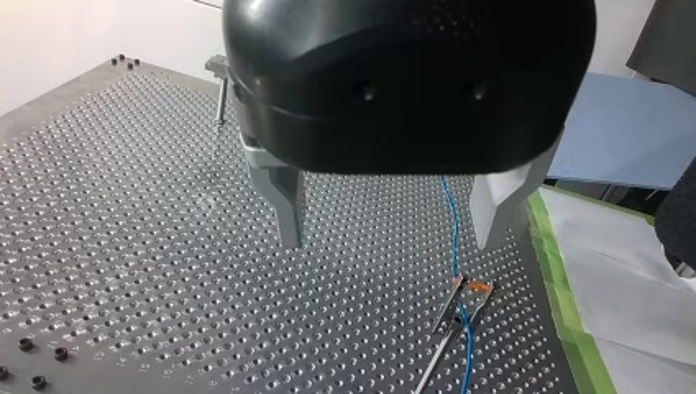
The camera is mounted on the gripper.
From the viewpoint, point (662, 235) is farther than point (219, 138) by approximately 159 mm.
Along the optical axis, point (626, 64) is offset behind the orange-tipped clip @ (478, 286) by 842 mm.
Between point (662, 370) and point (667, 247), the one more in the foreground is point (662, 370).
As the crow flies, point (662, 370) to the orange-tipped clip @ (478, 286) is 244 mm.
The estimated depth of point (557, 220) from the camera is 889 mm.
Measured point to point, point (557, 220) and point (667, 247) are 245 mm apart.
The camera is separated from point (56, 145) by 670 mm.
